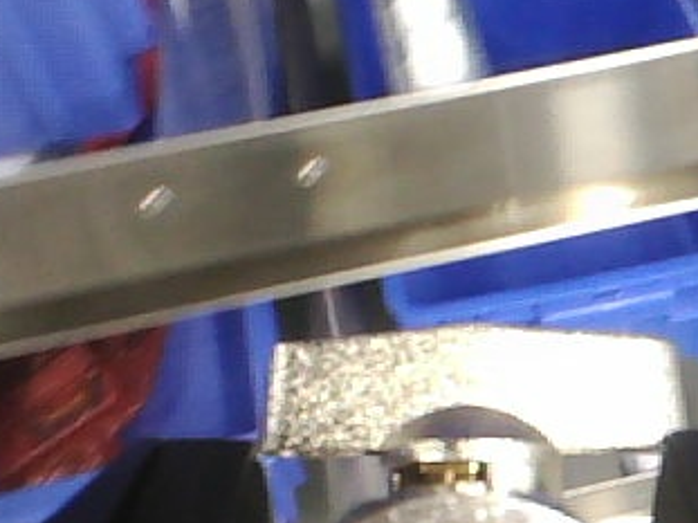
Q1. does the surface at [521, 503] sit closer to the lens than the surface at [447, 216] does
Answer yes or no.
A1. Yes.

Q2. does the surface at [690, 447] sit closer to the lens than the surface at [470, 164] does
Answer yes or no.
A2. Yes.

Q3. For this image, determine the depth of the surface at [84, 223]. Tell me briefly.
A3. The camera is 40.4 cm from the surface at [84, 223].

Q4. Under 80 cm from the camera, the surface at [75, 178]? Answer yes or no.
A4. Yes.

Q5. Tell me how far into the scene the surface at [113, 88] sits, measured from the camera. Tell me briefly.
A5. Around 43.9 cm.

